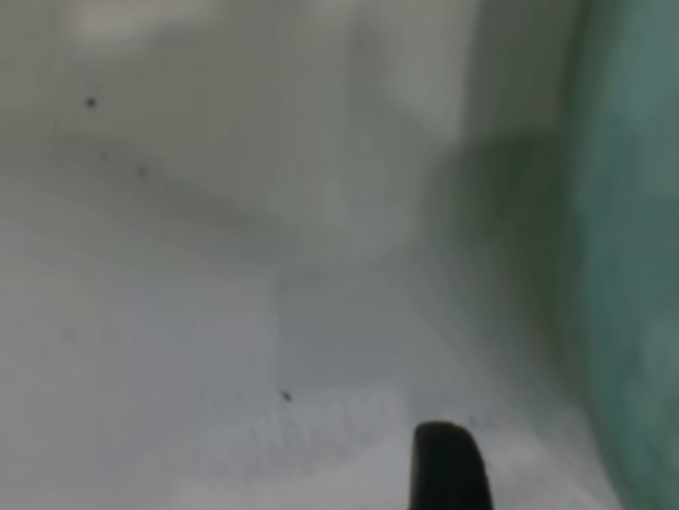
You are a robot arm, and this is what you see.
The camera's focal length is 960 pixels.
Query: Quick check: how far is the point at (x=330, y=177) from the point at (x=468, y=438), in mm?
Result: Just about 48mm.
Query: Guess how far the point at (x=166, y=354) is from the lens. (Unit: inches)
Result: Looks like 6.0in.
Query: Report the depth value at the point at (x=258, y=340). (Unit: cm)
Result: Roughly 15.5cm.
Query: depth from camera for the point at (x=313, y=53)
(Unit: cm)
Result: Approximately 14.0cm.
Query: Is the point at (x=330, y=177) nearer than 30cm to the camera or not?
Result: yes
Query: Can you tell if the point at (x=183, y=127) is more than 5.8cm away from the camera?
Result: yes
